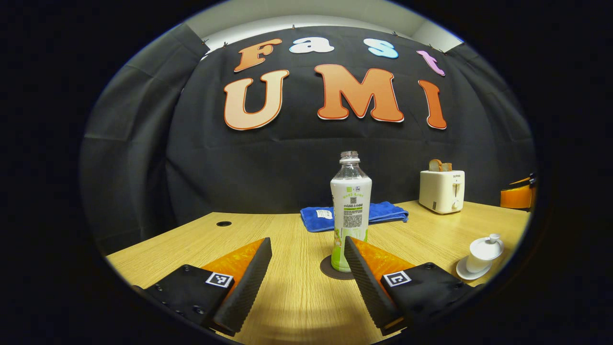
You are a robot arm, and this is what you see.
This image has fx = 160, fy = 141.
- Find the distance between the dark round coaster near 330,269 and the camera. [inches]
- 9.2 in
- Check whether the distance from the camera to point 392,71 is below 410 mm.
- No
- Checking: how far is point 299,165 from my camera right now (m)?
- 0.606 m
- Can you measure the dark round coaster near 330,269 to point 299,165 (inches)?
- 17.7 in
